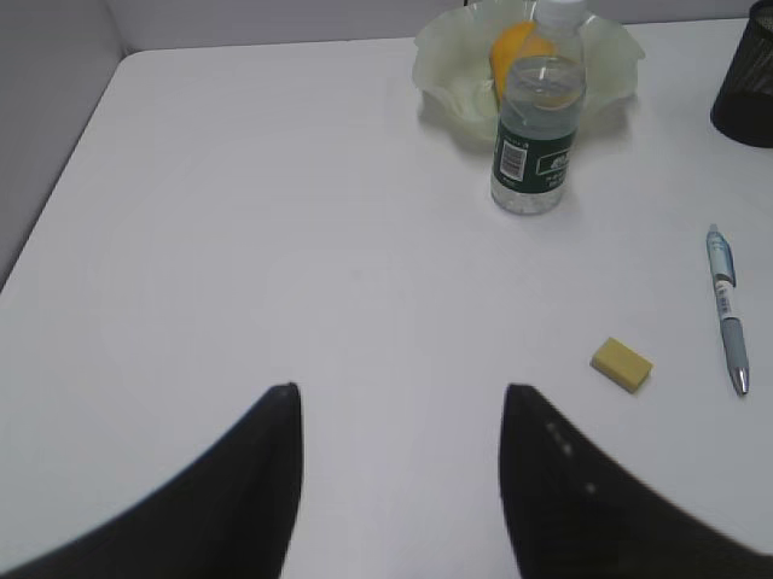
Q: Counting items across the picture from one side, which side, left or right, should you count from for the pen at column 720, row 256 to be counted after the bottle at column 544, row 97?
a. right
b. left
A: b
Q: To reach the bottle at column 544, row 97 starting at the pen at column 720, row 256, which would be the wrong way to move in the image, left or right?
a. left
b. right
A: b
Q: To push the eraser at column 616, row 361 off the farther of the photo's left and right edges, which side of it do I poke, left or right?
a. left
b. right
A: b
Q: To push the eraser at column 616, row 361 out of the shot without it ever being centred, should the camera turn left or right?
a. right
b. left
A: b
Q: Scanning this photo from bottom to top, which of the bottle at column 544, row 97 or the eraser at column 616, row 361 do you reach last?
a. the eraser
b. the bottle
A: b
